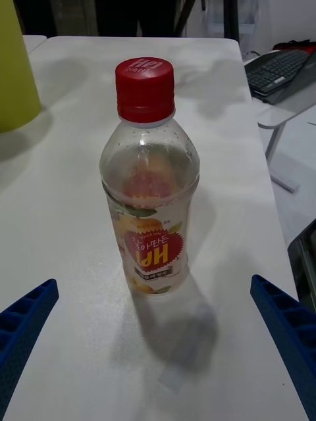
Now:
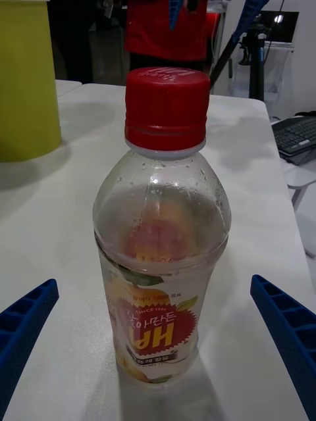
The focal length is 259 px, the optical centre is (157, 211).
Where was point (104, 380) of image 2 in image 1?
[121, 297]
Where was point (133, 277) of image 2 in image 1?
[136, 212]
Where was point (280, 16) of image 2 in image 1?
out of view
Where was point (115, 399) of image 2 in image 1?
[131, 308]
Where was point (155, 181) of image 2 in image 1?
[143, 143]
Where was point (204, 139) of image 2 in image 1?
[173, 109]
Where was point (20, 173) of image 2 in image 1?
[10, 143]
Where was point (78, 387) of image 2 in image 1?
[102, 304]
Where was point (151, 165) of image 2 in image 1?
[139, 132]
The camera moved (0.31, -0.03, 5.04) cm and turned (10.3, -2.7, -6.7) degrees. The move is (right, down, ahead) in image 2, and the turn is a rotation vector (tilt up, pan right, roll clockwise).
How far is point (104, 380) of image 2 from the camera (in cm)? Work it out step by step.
In image 1: (121, 297)
Lens distortion: small
Corrected for the turn = (121, 297) rotated by (-10.3, 2.7, 6.7) degrees = (118, 347)
Parallax in y = 347 - 380 = -33 px
Pixels from centre = 347 - 211 = 136 px
Depth = (focal length * move down - pixels from centre * move ahead) / parallax = (259 * (-0.03) - 136 * 5.04) / (-33) = (-7.77 - 685.44) / (-33) = -693.21 / (-33) = 21.0 cm
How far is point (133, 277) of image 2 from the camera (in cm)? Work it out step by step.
In image 1: (136, 212)
Lens distortion: small
Corrected for the turn = (136, 212) rotated by (-10.3, 2.7, 6.7) degrees = (145, 257)
Parallax in y = 257 - 277 = -20 px
Pixels from centre = 257 - 211 = 46 px
Depth = (focal length * move down - pixels from centre * move ahead) / parallax = (259 * (-0.03) - 46 * 5.04) / (-20) = (-7.77 - 231.84) / (-20) = -239.61 / (-20) = 12.0 cm
